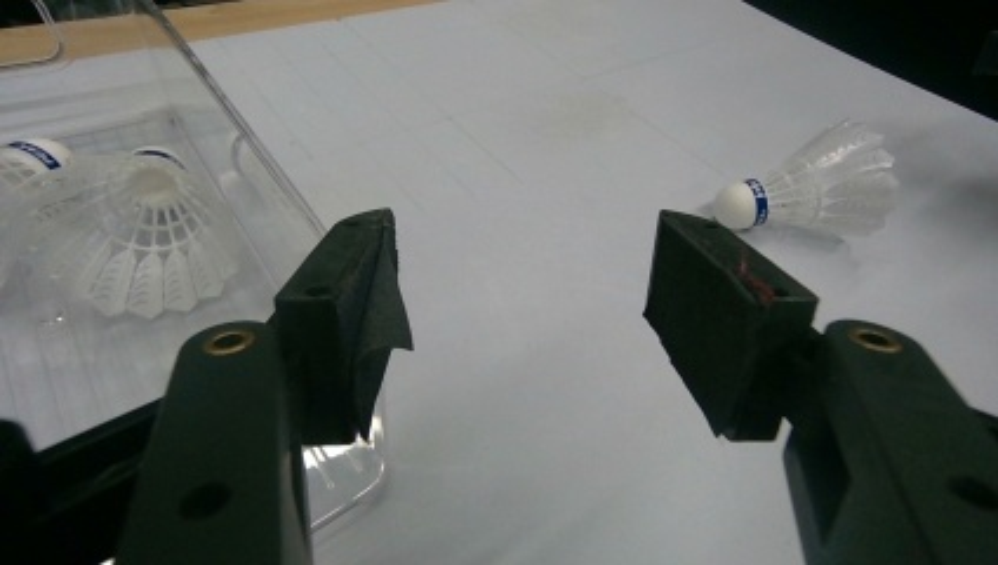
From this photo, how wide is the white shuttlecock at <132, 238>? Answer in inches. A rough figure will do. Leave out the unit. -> 3
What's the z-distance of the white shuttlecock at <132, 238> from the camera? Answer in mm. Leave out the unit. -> 207
